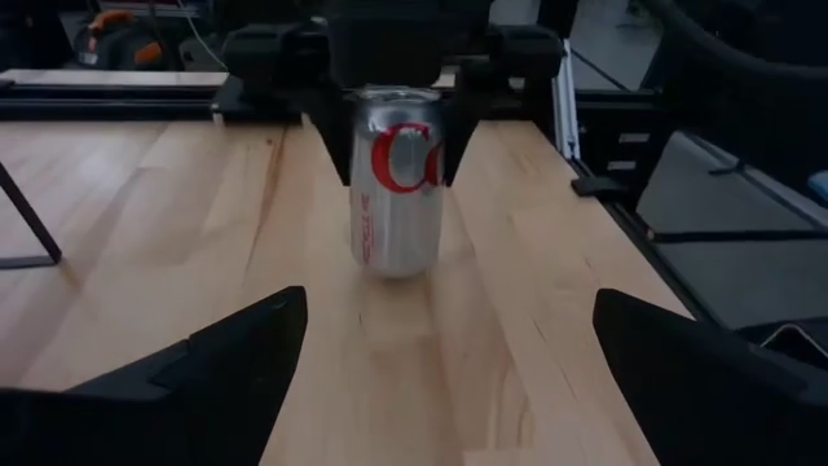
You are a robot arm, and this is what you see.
[request] Relative to the gripper's current aim, how far over and up or down is the silver-and-red can? I need it in centimetres. Return JSON. Count left and down as positive.
[reply] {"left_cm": 2.2, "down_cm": -1.5}
[request] what depth is the silver-and-red can at
I need it in centimetres. Return JSON.
[reply] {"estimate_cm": 24.8}
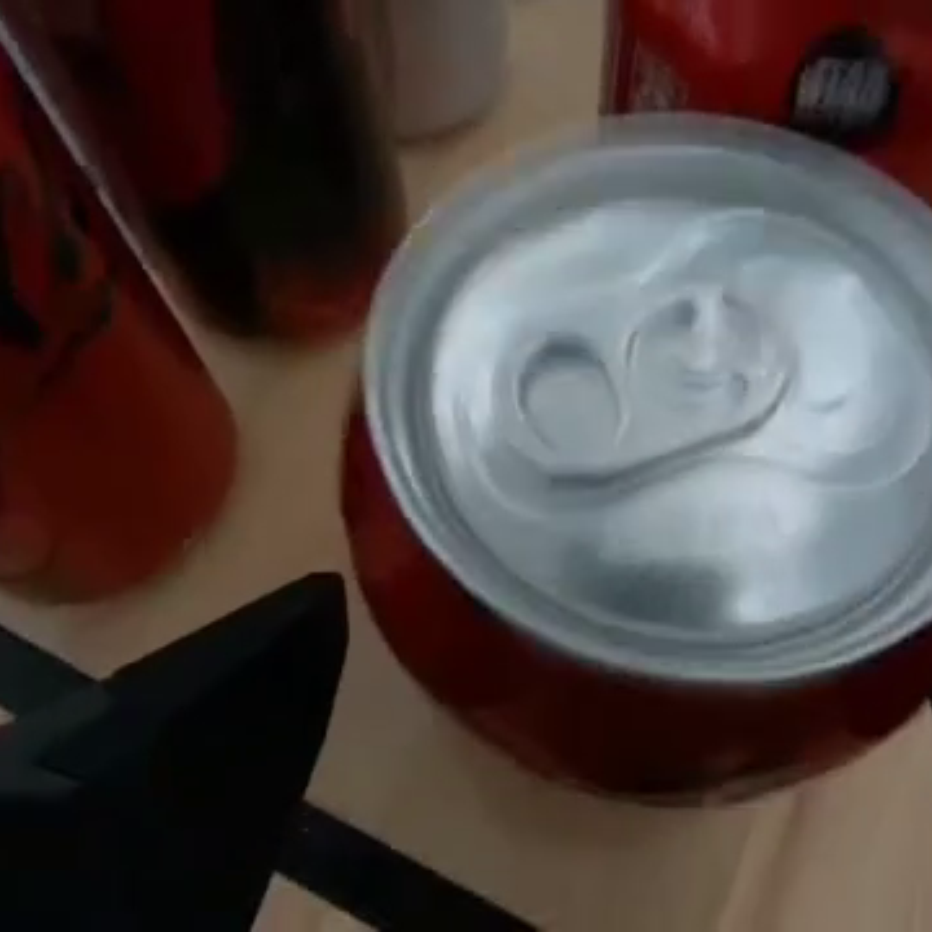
[request] Relative to the gripper's current aim, how far over and up or down is the red cola can near (687,449)? I need it in centimetres. Return JSON. Use signs: + is left and down.
[reply] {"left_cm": -0.2, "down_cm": -3.0}
[request] what depth is the red cola can near (687,449) at
I need it in centimetres. Return JSON.
[reply] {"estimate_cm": 7.9}
